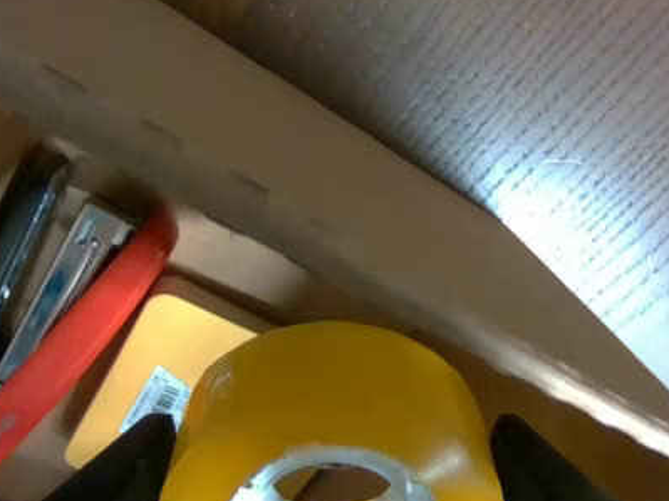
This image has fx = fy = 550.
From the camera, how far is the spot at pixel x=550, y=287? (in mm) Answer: 123 mm
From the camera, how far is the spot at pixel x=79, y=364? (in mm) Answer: 154 mm
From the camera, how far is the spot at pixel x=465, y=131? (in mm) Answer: 160 mm
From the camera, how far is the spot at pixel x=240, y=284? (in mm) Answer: 171 mm
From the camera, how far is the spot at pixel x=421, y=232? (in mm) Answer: 90 mm
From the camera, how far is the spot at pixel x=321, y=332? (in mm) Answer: 86 mm
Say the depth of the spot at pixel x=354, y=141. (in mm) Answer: 129 mm
